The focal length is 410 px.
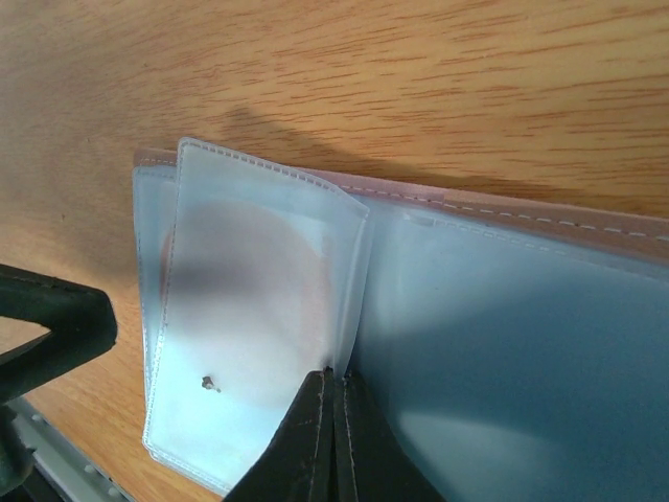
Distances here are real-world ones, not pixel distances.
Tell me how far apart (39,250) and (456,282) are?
0.714 ft

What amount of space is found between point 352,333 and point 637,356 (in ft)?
0.159

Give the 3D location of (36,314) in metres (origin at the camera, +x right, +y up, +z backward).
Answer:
(-0.074, -0.017, -0.102)

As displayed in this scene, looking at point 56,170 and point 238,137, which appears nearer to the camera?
point 238,137

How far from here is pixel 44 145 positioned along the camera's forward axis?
184mm

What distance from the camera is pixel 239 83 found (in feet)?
0.344

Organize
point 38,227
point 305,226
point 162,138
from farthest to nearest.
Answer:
point 38,227, point 162,138, point 305,226

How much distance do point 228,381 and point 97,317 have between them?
0.123 feet

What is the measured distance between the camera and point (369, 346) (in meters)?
0.086

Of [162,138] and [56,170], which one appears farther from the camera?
[56,170]

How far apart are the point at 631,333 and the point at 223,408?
3.68 inches

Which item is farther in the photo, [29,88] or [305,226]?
[29,88]

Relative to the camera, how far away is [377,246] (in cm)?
8.1

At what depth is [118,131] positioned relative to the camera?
14.4 centimetres

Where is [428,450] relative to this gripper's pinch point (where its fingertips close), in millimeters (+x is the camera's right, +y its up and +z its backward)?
(19, -8, 12)

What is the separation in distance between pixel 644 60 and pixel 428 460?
7.9 cm

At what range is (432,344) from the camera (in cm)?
7.8

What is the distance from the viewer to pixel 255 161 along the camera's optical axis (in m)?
0.098

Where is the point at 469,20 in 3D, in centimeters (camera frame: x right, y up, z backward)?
(2.4, 3.9, -7.0)

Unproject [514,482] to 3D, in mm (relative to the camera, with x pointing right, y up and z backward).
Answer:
(33, -42, -74)

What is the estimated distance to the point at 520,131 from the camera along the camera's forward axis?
0.223 ft

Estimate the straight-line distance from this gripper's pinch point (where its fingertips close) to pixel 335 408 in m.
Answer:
0.018

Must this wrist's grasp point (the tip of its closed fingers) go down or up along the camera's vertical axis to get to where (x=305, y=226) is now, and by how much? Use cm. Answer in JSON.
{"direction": "up", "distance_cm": 3.8}

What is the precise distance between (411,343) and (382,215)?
0.026 metres

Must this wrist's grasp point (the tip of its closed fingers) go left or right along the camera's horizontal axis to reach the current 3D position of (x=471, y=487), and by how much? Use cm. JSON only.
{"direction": "right", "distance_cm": 2.7}

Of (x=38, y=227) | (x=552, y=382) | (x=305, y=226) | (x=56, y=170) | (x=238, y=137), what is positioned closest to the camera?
(x=552, y=382)

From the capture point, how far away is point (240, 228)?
0.095 metres
